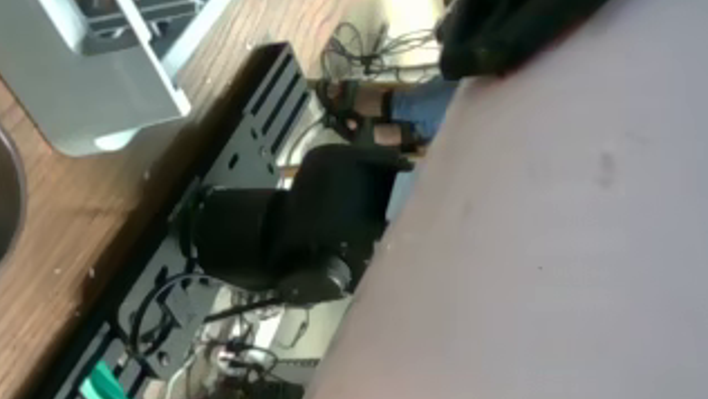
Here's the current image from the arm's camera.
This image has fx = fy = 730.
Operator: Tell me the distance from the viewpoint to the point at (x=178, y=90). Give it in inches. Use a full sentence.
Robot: The distance between the lens and the point at (x=178, y=90) is 14.0in.
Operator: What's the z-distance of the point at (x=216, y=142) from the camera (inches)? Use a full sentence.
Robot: The camera sees the point at (x=216, y=142) at a depth of 20.9in.
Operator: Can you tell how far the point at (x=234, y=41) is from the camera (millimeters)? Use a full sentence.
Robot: In camera coordinates, the point at (x=234, y=41) has a depth of 577mm.
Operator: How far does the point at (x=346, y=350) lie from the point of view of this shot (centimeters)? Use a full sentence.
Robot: The point at (x=346, y=350) appears at a camera distance of 8.3cm.
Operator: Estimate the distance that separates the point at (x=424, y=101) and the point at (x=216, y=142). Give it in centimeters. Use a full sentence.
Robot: The direct distance between the point at (x=424, y=101) and the point at (x=216, y=142) works out to 152.6cm.
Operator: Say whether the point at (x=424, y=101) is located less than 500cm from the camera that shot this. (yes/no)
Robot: Yes.
